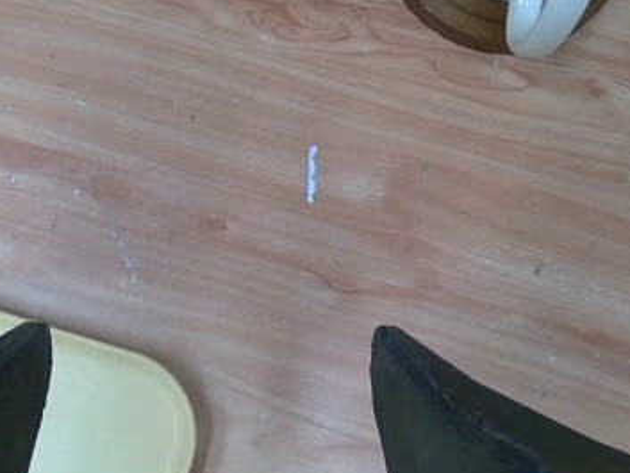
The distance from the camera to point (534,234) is 318 millimeters.
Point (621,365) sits 314 millimeters from the camera.
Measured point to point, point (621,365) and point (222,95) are 211 millimeters apart.
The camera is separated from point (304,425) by 294 millimeters.
